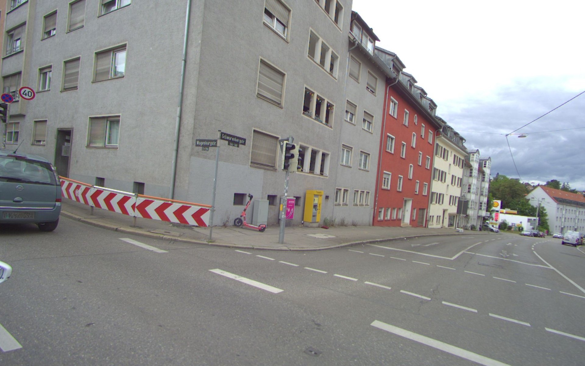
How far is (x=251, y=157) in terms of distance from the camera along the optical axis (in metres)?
11.8

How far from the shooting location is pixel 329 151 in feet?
56.3

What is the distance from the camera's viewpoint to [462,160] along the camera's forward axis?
1932 inches

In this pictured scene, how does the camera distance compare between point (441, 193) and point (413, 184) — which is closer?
point (413, 184)

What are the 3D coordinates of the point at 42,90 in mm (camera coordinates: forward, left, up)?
(16191, 13512, 5203)

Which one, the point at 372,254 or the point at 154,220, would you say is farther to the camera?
the point at 372,254

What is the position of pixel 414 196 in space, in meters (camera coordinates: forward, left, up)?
(31.96, -12.83, -0.56)

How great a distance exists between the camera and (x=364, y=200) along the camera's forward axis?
22.0m

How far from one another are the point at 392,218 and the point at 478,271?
18531mm

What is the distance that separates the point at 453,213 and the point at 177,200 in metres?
47.1

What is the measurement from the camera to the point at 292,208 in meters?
13.8

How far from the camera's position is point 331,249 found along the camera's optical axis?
33.9 feet

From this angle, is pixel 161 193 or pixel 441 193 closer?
pixel 161 193

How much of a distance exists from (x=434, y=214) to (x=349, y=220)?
24068mm

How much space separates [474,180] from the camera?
173 ft

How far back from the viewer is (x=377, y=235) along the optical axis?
683 inches

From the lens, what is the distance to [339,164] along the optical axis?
1862 centimetres

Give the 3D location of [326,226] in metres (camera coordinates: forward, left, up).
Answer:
(17.34, -1.87, -1.94)

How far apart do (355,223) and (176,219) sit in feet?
48.5

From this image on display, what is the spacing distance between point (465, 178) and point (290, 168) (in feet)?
166

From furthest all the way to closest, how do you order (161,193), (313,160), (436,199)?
(436,199), (313,160), (161,193)

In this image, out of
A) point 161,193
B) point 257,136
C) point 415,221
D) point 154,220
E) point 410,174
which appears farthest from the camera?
point 415,221

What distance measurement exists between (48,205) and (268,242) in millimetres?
5634
